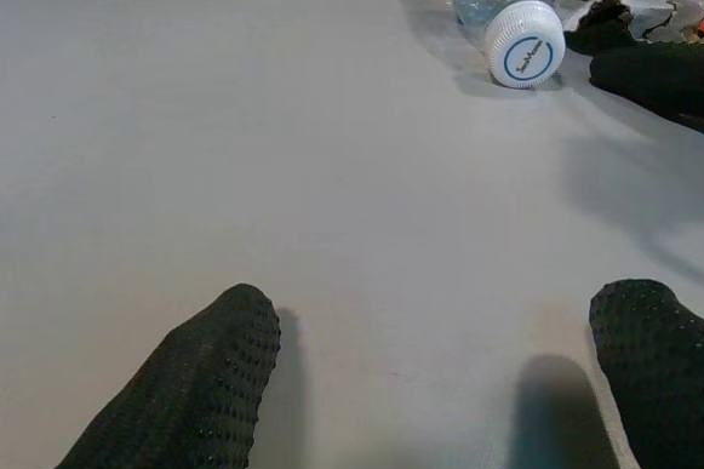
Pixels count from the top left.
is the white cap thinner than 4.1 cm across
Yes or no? yes
